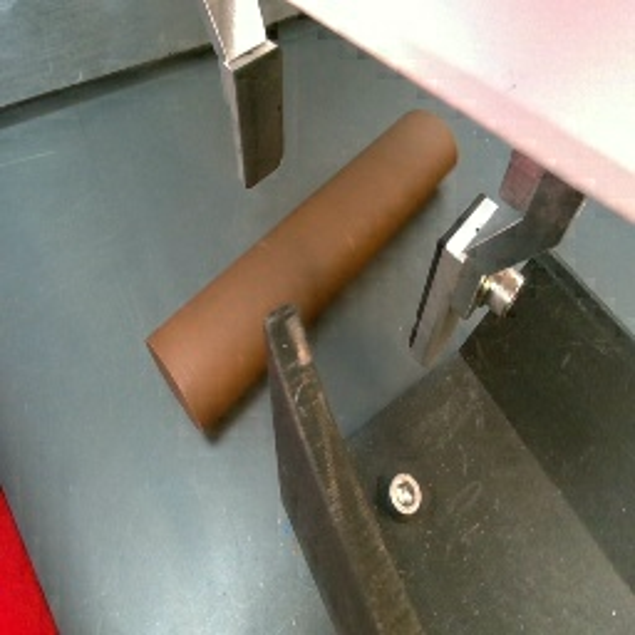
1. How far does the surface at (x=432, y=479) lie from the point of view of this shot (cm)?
12 cm.
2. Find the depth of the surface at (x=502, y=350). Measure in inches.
5 in.
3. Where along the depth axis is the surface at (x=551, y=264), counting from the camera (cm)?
13 cm.
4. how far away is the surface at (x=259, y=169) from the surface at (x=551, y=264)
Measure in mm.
105 mm.
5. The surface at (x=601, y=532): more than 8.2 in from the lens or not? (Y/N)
N.
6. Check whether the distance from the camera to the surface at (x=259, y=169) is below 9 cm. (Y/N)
N.
